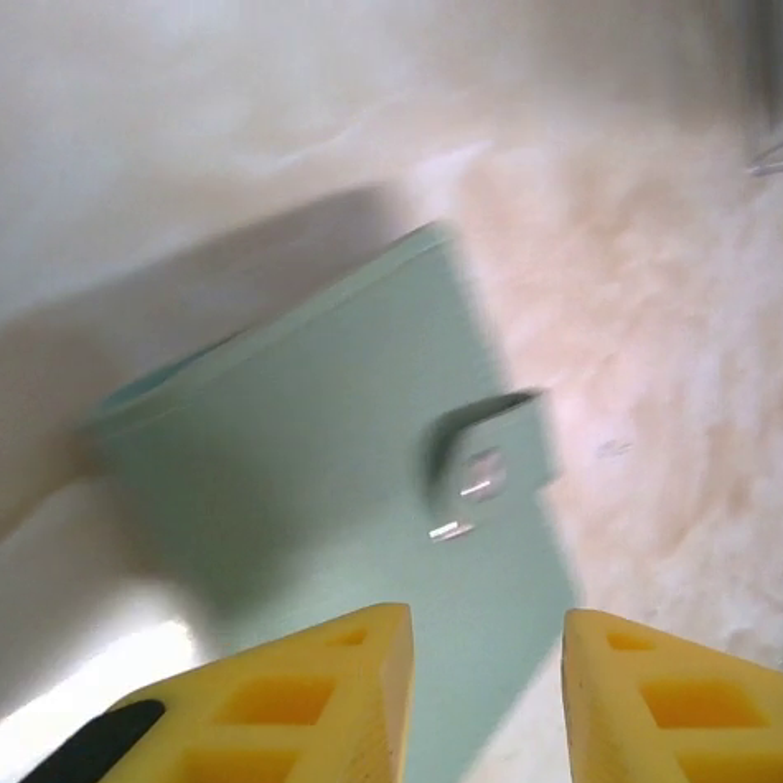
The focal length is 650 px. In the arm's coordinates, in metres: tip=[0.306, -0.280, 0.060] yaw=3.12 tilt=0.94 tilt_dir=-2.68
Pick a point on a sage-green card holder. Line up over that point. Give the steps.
Sage-green card holder: pixel (338, 460)
Going straight down, the gripper lands at: (356, 589)
Offset right in the picture ≈ -0.002 m
Offset up in the picture ≈ 0.023 m
Picture right, in the arm's axes = (cos(yaw), sin(yaw)) = (cos(3.12), sin(3.12)) = (-1.000, 0.022)
Picture up, in the arm's axes = (-sin(yaw), cos(yaw)) = (-0.022, -1.000)
Move = offset right · picture right + offset up · picture up = -0.002 · (-1.000, 0.022) + 0.023 · (-0.022, -1.000) = (0.001, -0.023) m
New position = tip + move = (0.306, -0.280) + (0.001, -0.023) = (0.307, -0.303) m
Length of the move = √(0.001² + (-0.023)²) = 0.023 m
Lined up to begin with (within 0.02 m)? 0.023 ≥ 0.02, so no
